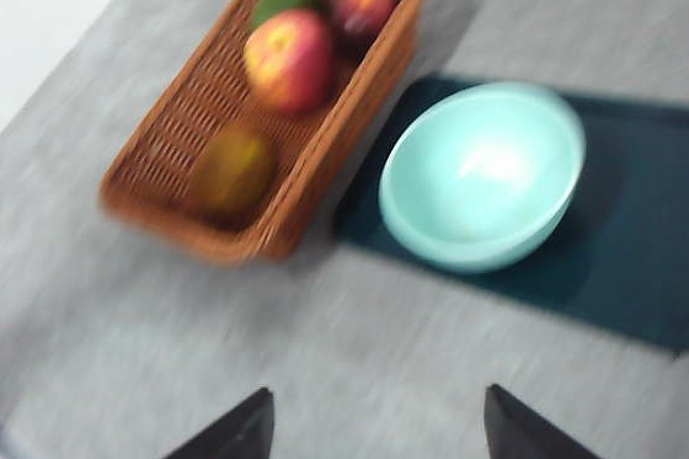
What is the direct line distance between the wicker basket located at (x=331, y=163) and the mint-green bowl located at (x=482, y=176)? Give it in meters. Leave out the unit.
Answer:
0.118
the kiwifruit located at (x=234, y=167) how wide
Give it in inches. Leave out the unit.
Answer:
2.3
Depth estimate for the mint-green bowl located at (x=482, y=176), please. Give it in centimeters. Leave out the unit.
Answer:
39.0
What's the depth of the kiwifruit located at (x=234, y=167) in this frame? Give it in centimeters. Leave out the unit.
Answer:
43.1
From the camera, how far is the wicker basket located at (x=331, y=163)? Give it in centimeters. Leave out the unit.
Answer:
42.9
